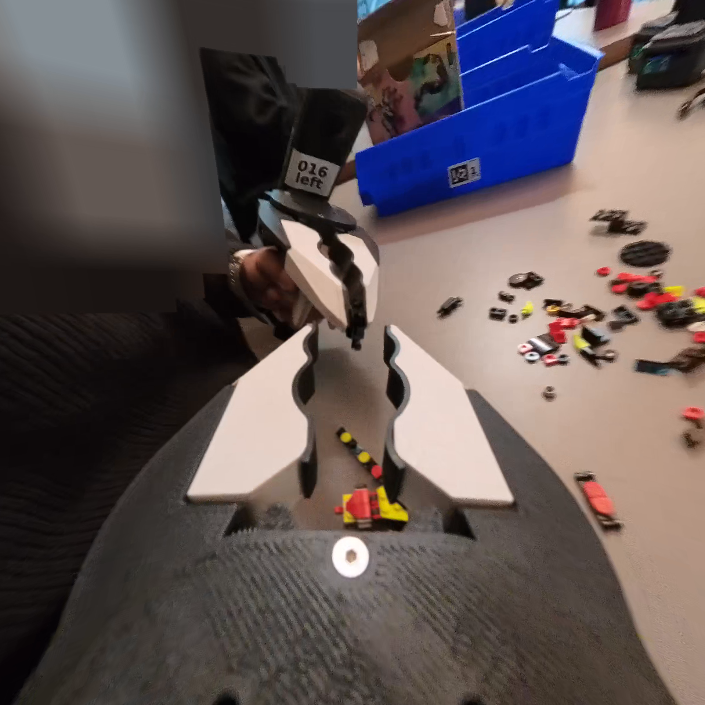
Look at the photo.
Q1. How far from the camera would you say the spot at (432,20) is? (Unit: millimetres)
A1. It's about 399 mm away.

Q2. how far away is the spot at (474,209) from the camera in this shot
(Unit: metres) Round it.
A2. I'd estimate 0.40 m.

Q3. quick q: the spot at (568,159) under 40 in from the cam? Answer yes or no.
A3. Yes

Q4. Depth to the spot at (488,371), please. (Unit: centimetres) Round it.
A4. The depth is 24 cm.

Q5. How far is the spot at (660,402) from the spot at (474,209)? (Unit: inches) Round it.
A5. 12 in

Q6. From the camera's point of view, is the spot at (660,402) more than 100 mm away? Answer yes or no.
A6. Yes

